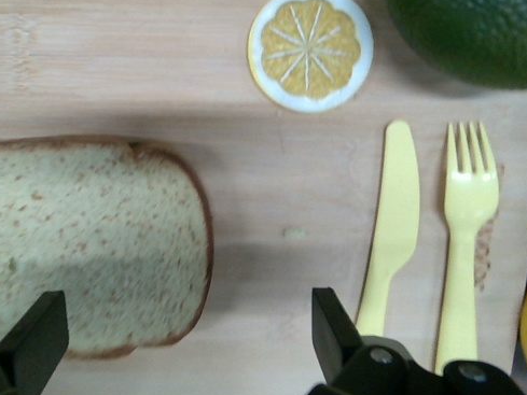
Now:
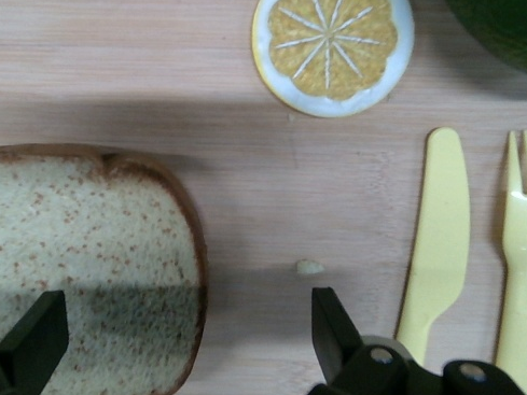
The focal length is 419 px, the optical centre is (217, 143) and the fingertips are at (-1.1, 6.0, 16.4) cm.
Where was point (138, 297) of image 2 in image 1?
[158, 256]
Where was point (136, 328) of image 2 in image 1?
[156, 281]
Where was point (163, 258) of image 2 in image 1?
[179, 224]
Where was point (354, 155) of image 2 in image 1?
[328, 142]
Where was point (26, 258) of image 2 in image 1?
[69, 226]
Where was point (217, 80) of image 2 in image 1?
[220, 83]
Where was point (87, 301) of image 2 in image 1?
[118, 260]
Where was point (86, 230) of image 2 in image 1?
[118, 202]
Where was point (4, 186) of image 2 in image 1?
[53, 167]
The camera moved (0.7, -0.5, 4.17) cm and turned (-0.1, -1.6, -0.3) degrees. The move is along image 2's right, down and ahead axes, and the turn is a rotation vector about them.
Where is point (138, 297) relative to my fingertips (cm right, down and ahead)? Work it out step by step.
Same point in image 1: (158, 256)
Lens distortion: small
Corrected for the turn = (158, 256) rotated by (0.1, 1.6, 0.3) degrees = (169, 255)
Parallax in y = 255 - 297 = -42 px
Pixels from centre = 255 - 143 = 112 px
Depth = (focal length * move down - pixels from centre * move ahead) / parallax = (419 * (-0.5) - 112 * 4.17) / (-42) = (-209.5 - 467.04) / (-42) = -676.54 / (-42) = 16.1 cm
Right of the camera = (x - centre x) * depth / focal length = (138 - 217) * 16.1 / 419 = -3.0 cm
Down from the camera = (y - centre y) * depth / focal length = (297 - 143) * 16.1 / 419 = 5.9 cm
From the fingertips = (right, down, depth) - fingertips = (-3.0, 5.9, 16.1) - (-1.1, 6.0, 16.4) = (-1.9, -0.1, -0.3) cm
If I closed now, would that point be between the fingertips? maybe
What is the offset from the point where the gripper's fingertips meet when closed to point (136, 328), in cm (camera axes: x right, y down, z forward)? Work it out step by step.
Same point in image 1: (156, 281)
Lens distortion: small
Corrected for the turn = (156, 281) rotated by (0.1, 1.6, 0.3) degrees = (167, 279)
Parallax in y = 279 - 328 = -49 px
Pixels from centre = 279 - 143 = 136 px
Depth = (focal length * move down - pixels from centre * move ahead) / parallax = (419 * (-0.5) - 136 * 4.17) / (-49) = (-209.5 - 567.12) / (-49) = -776.62 / (-49) = 15.8 cm
Right of the camera = (x - centre x) * depth / focal length = (136 - 217) * 15.8 / 419 = -3.1 cm
Down from the camera = (y - centre y) * depth / focal length = (328 - 143) * 15.8 / 419 = 7.0 cm
From the fingertips = (right, down, depth) - fingertips = (-3.1, 7.0, 15.8) - (-1.1, 6.0, 16.4) = (-2.0, 1.0, -0.6) cm
If I closed now, would that point be between the fingertips? maybe
